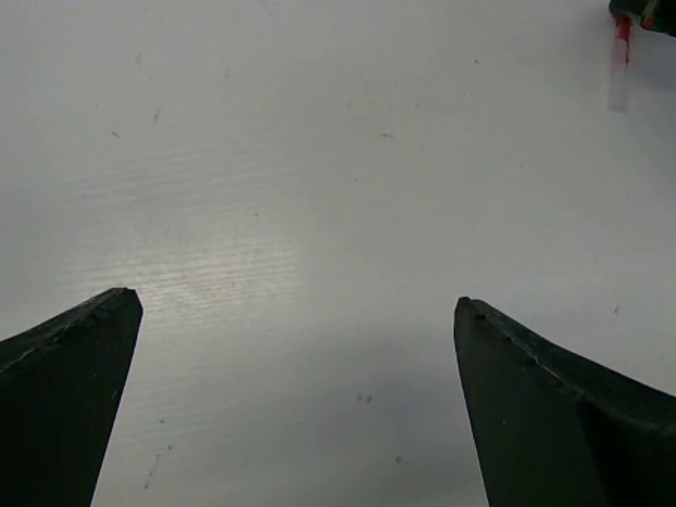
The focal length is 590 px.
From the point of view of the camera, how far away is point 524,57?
1.227ft

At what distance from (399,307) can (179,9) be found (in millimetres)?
229

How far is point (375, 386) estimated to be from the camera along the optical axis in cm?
34.2

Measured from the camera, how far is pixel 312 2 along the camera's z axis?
0.367 metres

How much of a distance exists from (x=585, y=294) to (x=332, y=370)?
6.31 inches

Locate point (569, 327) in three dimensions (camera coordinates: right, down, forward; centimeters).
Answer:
(13.8, 4.4, 35.6)

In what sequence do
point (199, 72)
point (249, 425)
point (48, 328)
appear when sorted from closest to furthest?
point (48, 328) < point (249, 425) < point (199, 72)

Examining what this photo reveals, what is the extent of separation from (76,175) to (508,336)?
302 mm

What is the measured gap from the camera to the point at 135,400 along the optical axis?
0.330 meters

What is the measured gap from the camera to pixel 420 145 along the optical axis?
0.361 metres

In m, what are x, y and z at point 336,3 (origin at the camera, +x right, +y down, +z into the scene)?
(-0.001, -0.158, 0.368)

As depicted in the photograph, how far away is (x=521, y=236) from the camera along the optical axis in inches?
14.18

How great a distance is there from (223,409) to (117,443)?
0.062 m

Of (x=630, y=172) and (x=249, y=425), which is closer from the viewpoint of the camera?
(x=249, y=425)

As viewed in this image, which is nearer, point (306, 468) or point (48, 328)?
point (48, 328)

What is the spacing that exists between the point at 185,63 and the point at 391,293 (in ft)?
0.618

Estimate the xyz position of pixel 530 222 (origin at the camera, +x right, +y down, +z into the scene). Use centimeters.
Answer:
(11.7, -1.9, 36.1)

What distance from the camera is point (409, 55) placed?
36.8cm

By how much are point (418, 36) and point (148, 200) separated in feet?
0.645

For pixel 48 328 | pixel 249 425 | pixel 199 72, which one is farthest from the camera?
pixel 199 72

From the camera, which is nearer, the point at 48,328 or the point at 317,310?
the point at 48,328

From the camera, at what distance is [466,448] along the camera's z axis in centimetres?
34.3

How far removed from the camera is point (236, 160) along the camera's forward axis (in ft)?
1.151
